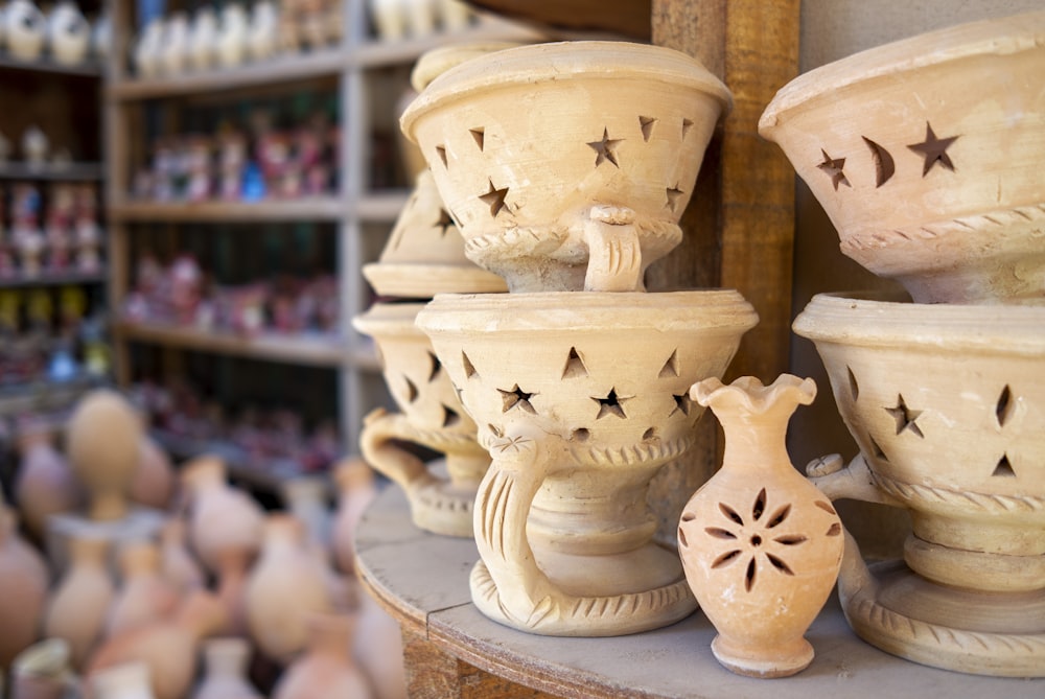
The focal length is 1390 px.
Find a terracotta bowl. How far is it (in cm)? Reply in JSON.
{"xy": [567, 158], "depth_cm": 71.7}
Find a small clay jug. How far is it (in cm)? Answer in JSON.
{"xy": [760, 533], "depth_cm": 65.2}
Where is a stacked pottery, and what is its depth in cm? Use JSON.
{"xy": [573, 318], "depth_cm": 68.2}
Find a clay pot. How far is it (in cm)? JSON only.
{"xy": [580, 445], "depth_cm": 72.6}
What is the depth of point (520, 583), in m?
0.709
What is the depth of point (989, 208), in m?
0.651
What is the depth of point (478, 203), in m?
0.749
